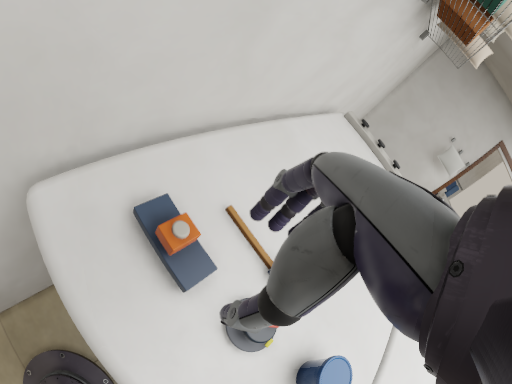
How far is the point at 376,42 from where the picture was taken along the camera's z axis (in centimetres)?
82.5

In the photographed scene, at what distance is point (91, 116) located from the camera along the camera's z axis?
0.336 m

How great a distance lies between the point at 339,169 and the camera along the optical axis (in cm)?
9.8

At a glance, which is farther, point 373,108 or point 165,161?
point 373,108

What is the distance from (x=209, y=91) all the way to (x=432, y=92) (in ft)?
10.293

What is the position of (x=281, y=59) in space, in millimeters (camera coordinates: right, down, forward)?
(75, -388, 585)

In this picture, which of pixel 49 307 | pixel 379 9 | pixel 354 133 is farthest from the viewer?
pixel 354 133

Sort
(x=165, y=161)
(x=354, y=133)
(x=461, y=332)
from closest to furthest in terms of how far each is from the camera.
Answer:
(x=461, y=332) → (x=165, y=161) → (x=354, y=133)

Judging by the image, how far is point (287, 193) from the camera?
18.1cm

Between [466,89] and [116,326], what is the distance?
3.667 meters

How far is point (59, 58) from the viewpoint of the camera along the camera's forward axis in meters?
0.196

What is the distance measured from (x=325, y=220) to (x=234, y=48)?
49.3 centimetres

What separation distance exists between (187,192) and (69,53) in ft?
1.113

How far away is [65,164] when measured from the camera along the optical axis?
37.2 centimetres

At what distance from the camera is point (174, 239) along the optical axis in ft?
1.021

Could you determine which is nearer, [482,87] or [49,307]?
[49,307]

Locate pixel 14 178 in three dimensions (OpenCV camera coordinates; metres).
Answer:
(-0.485, -0.027, 0.269)

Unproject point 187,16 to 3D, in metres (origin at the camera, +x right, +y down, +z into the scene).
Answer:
(-0.116, -0.296, 0.291)

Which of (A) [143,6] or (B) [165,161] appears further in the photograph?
(B) [165,161]

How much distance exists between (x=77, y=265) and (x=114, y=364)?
159 millimetres

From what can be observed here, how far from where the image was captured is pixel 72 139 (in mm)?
340

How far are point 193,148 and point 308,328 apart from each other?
485 millimetres

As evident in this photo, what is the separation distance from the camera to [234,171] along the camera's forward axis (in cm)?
54.9
